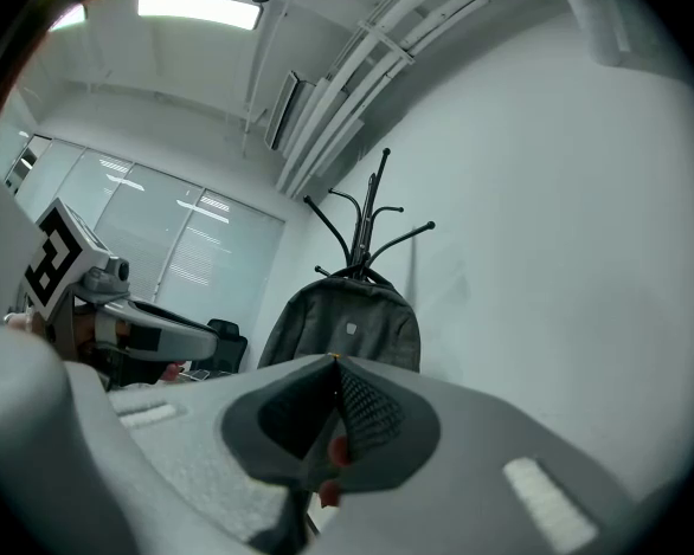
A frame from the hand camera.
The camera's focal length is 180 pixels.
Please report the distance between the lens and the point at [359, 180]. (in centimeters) 136.7 cm
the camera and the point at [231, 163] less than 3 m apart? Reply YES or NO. YES
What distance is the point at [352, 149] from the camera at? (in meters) 1.797 m
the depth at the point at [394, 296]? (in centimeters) 35.8 cm
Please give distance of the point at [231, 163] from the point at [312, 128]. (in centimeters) 133.0 cm
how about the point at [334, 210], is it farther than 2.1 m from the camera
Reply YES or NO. NO
